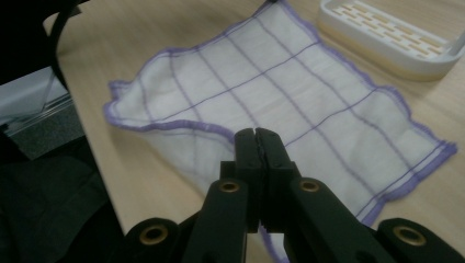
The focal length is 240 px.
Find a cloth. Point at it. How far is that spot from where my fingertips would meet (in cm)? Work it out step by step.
Where the fingertips would meet: at (250, 145), depth ≈ 11.2 cm
Cloth: at (262, 78), depth ≈ 26.6 cm
Ahead = object depth − fingertip depth = 26.6 − 11.2 = 15.4 cm
Right of the fingertips ≈ 2.5 cm
Down from the fingertips ≈ -6.6 cm
Straight-line distance = √(ahead² + right² + down²) = √(15.4² + 2.5² + (-6.6)²) = 16.9 cm
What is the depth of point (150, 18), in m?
0.360
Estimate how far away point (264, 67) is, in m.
0.276
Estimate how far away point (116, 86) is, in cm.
27.4
